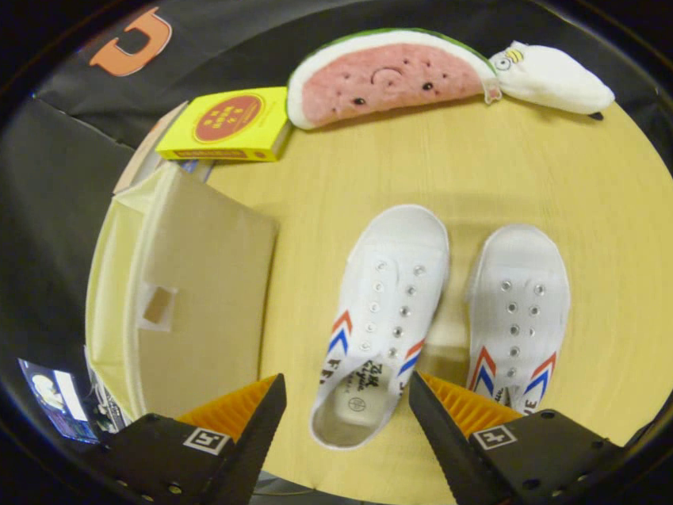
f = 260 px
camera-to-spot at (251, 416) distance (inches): 3.3
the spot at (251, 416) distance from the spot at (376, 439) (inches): 7.2
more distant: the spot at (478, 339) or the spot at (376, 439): spot at (376, 439)
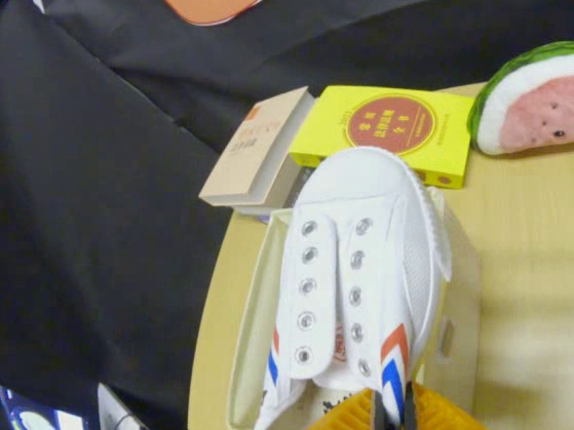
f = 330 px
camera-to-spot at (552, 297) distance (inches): 9.7
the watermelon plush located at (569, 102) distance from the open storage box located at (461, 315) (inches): 11.8
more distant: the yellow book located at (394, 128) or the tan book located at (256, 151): tan book
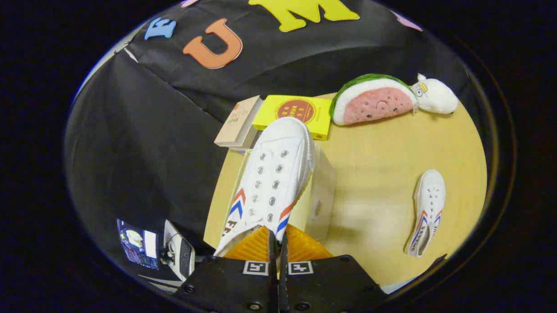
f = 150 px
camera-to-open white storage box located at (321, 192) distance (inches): 9.9
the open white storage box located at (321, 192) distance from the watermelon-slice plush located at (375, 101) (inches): 12.0
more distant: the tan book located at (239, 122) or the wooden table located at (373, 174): tan book
